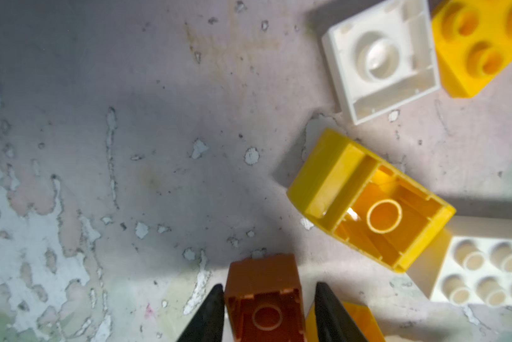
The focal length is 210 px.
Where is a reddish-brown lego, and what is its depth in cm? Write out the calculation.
Pixel: (263, 300)
Opposite edges: (226, 305), (301, 297)
Span in the image = sqrt((301 - 226)**2 + (305 - 297)**2) = 75 px
Real span ~ 3.1 cm
Distance from the camera = focal length * real span / span in the image = 210 * 3.1 / 75 = 8.7 cm
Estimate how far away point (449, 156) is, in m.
0.095
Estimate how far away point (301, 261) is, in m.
0.108
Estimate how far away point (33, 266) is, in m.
0.105
